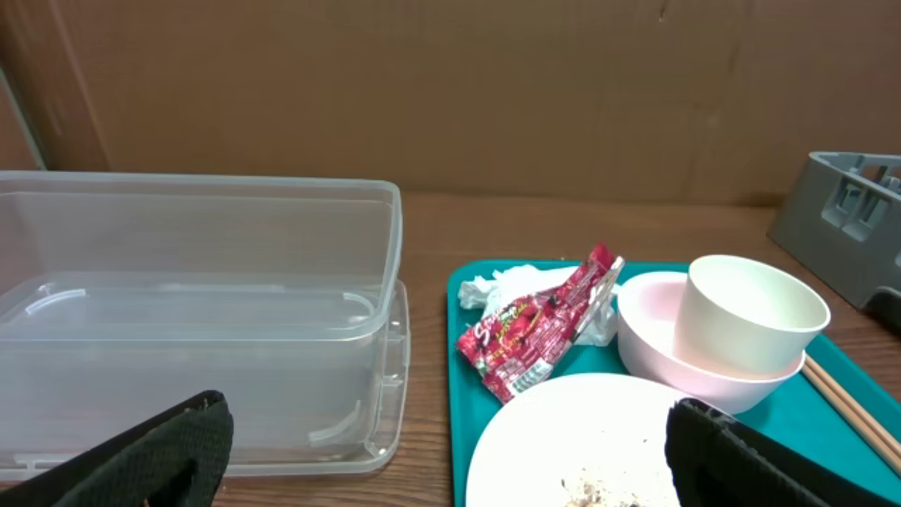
If the wrist rolled 180 degrees so the camera is upside down, would the white cup show up to the right or left of the red wrapper?
A) left B) right
A)
From the camera's view, can you rule out the red wrapper being to the left of the white cup?
A) no B) yes
A)
